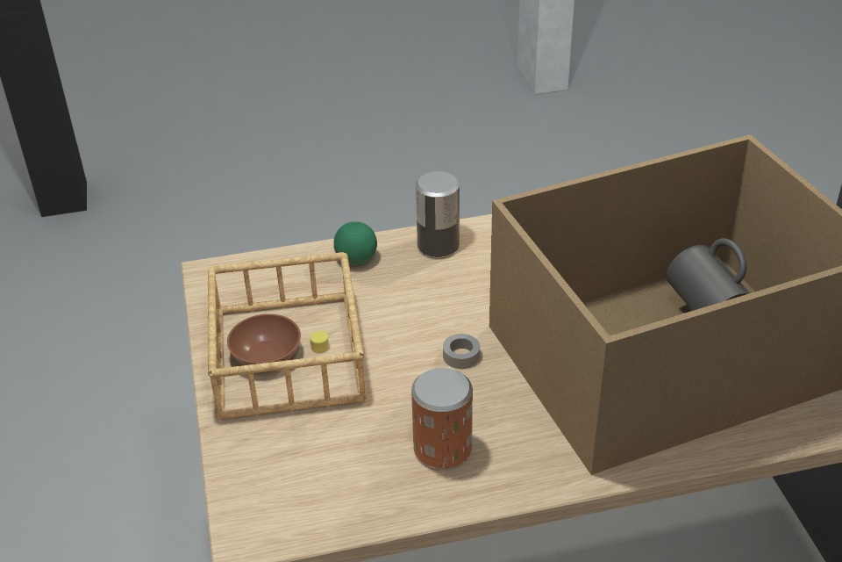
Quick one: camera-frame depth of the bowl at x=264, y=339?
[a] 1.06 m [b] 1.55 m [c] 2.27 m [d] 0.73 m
b

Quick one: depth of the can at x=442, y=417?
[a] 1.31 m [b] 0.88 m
a

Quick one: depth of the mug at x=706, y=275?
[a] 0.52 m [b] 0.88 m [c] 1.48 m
c

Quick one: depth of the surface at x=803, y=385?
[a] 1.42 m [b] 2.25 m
a

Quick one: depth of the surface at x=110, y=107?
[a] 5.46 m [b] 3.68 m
b

